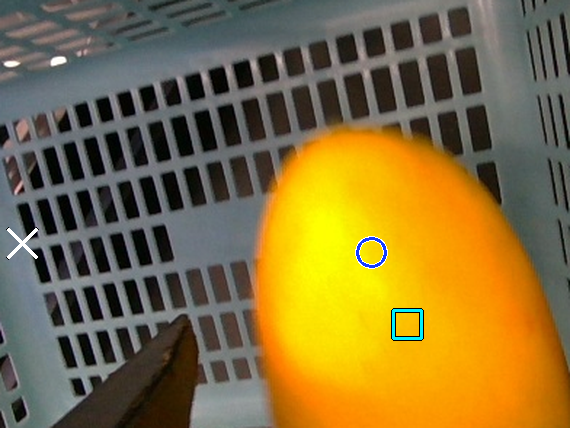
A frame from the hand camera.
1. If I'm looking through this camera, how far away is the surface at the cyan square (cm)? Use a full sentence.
Measured from the camera, the surface at the cyan square is 8.2cm away.
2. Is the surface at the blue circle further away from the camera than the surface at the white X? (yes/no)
no
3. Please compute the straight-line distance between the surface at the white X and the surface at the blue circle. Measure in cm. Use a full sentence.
The 3D distance between the surface at the white X and the surface at the blue circle comes to 31.7cm.
